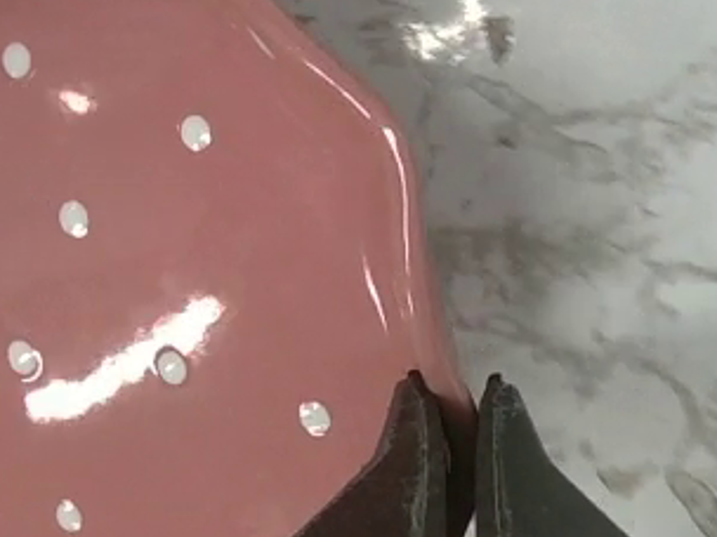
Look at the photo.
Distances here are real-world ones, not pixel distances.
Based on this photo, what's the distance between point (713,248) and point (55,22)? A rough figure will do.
13 cm.
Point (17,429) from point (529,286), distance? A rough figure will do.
10 cm.
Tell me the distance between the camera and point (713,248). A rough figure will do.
17 cm.
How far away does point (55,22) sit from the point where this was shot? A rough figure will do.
17 cm.
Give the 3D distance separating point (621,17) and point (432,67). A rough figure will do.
4 cm.
